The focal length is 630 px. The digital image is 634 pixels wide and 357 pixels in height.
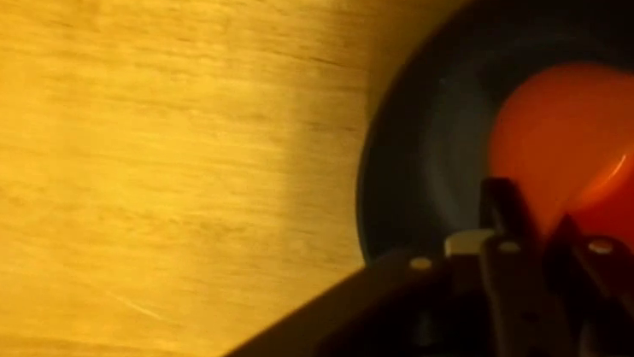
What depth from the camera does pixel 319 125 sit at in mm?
279

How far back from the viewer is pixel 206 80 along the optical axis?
0.274 metres

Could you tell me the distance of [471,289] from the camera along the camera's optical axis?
11.8 centimetres

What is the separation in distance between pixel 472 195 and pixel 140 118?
0.148m

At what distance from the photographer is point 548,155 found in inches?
6.37

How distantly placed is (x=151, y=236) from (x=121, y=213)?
0.054 ft

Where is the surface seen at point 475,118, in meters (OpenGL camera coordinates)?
(0.067, 0.025, -0.257)

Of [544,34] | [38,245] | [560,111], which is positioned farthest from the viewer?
[38,245]

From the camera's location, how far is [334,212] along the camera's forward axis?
0.969 feet

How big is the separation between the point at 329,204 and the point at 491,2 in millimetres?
129

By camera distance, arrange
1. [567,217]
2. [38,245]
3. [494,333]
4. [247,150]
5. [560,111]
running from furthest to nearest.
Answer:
1. [38,245]
2. [247,150]
3. [560,111]
4. [567,217]
5. [494,333]

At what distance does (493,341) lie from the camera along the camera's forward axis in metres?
0.092

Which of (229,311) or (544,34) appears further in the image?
(229,311)

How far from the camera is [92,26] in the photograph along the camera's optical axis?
0.268m

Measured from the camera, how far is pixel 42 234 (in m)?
0.308

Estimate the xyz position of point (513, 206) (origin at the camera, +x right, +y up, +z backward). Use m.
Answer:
(0.048, -0.007, -0.147)

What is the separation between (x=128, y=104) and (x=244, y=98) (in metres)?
0.049

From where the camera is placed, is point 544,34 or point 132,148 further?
point 132,148

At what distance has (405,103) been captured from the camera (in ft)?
0.729

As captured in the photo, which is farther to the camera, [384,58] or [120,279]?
[120,279]

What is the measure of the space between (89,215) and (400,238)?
0.146 metres

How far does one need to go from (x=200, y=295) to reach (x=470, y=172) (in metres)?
0.144

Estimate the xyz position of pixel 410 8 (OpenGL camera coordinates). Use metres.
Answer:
(0.039, 0.071, -0.256)
